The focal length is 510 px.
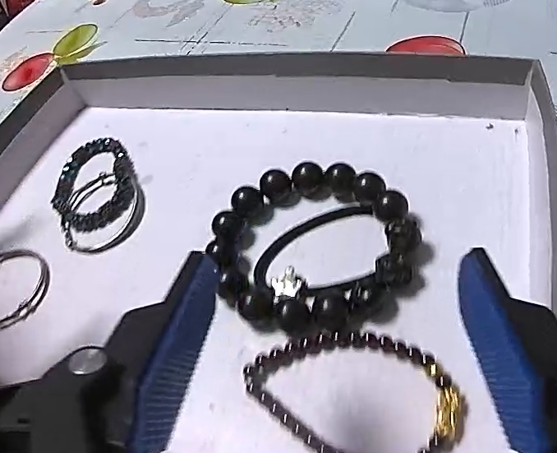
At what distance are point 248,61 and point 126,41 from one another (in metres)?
0.182

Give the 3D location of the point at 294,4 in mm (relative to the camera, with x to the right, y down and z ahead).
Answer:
(10, -168, 359)

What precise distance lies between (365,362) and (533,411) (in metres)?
0.109

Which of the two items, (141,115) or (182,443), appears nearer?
(182,443)

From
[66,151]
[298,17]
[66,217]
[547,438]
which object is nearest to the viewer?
[547,438]

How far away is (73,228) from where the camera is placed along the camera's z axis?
253 mm

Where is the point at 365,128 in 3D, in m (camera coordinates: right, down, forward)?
(0.044, -0.049, 0.249)

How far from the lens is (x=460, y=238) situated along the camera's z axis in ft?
0.645

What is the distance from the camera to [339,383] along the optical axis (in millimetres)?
173

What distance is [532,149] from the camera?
0.664 feet

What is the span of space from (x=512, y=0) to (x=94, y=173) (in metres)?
0.300

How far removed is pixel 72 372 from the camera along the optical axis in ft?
0.257

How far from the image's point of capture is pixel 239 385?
18.2cm

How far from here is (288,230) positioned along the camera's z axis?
0.717 feet

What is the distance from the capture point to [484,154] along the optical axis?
0.718 feet

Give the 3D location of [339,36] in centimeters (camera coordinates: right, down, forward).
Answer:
(4.0, -12.5, 31.6)

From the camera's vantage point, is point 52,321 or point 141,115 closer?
point 52,321

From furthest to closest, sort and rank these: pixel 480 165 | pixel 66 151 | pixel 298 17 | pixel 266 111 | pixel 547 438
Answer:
pixel 298 17 > pixel 66 151 > pixel 266 111 > pixel 480 165 > pixel 547 438

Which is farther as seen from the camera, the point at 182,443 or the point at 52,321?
the point at 52,321

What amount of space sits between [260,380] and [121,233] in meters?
0.106

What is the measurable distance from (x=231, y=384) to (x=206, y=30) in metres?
0.276

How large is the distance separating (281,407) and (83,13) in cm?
44.0

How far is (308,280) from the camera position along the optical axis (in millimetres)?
203
